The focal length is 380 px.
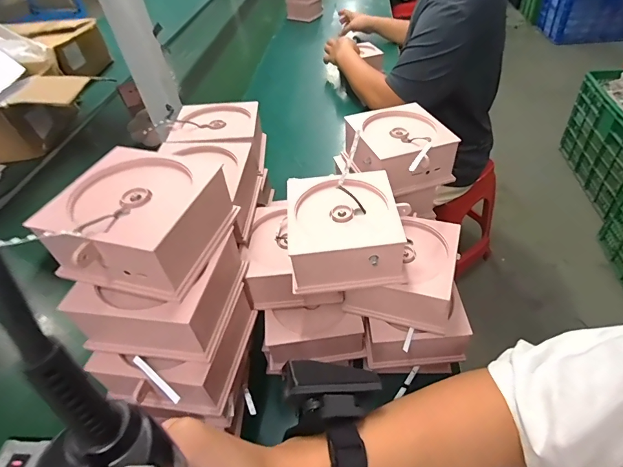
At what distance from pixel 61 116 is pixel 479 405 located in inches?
42.44

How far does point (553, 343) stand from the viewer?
31.5 centimetres

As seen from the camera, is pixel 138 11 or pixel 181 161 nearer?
pixel 181 161

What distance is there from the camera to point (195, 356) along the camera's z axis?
31.8 centimetres

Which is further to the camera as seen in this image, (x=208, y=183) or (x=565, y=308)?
(x=565, y=308)

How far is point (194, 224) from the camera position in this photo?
0.995ft

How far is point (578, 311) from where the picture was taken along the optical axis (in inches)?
47.36

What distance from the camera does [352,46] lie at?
3.103 feet

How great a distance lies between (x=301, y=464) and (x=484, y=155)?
0.980 m

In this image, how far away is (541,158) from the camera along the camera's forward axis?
1777 mm

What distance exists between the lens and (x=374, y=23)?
3.896ft

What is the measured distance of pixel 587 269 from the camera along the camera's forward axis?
1.481 m

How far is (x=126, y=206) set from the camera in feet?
1.001

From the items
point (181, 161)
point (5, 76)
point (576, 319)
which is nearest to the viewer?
point (181, 161)

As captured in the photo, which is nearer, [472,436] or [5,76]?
[472,436]

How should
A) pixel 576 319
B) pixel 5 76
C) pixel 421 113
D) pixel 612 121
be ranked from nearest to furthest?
pixel 421 113
pixel 5 76
pixel 576 319
pixel 612 121

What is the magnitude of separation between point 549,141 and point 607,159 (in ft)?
1.845

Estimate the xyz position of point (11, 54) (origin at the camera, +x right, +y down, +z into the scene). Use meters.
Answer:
(-0.711, -0.430, 0.974)

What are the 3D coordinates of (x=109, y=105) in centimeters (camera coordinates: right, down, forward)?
(-52.8, -33.9, 105.2)

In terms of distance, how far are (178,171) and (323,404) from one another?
0.723 ft

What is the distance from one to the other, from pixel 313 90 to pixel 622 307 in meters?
1.439

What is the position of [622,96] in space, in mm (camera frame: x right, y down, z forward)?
(1202, -530, 1367)

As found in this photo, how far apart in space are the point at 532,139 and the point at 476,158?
118.1 cm
